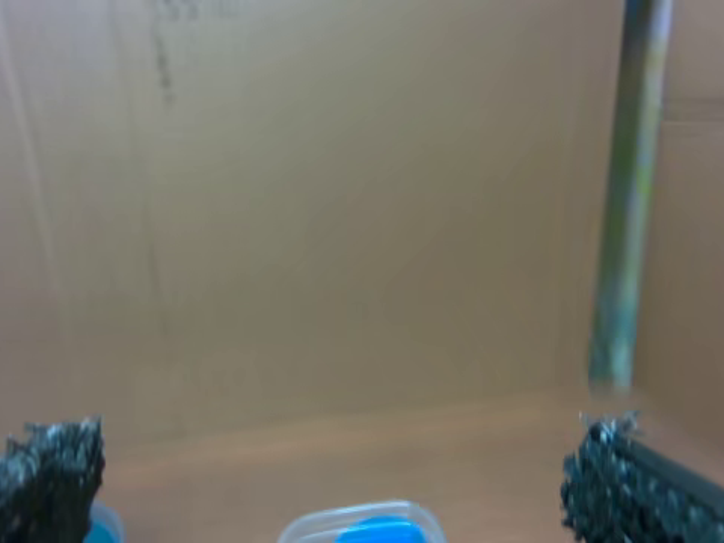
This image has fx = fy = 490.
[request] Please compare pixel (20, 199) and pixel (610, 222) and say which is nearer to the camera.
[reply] Out of pixel (20, 199) and pixel (610, 222), closest to the camera is pixel (20, 199).
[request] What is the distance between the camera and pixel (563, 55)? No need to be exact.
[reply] The distance from the camera to pixel (563, 55) is 68 centimeters.
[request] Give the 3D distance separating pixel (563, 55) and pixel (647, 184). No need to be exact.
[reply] Between pixel (563, 55) and pixel (647, 184), the distance is 24 centimeters.
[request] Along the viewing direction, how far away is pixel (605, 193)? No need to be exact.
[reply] From where the picture was taken, pixel (605, 193) is about 75 centimeters away.
